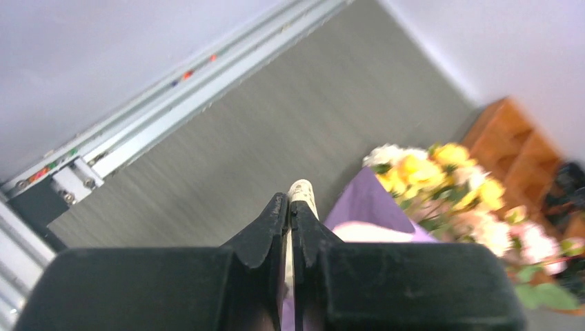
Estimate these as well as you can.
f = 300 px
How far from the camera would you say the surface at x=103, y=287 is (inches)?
Approximately 1.2 in.

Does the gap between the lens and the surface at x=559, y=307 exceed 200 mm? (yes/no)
yes

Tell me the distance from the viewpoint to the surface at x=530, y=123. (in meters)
Depth: 0.616 m.

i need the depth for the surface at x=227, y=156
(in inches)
17.5 in or so.

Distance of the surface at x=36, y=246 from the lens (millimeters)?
Depth: 348 mm.

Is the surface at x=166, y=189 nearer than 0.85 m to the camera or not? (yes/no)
yes

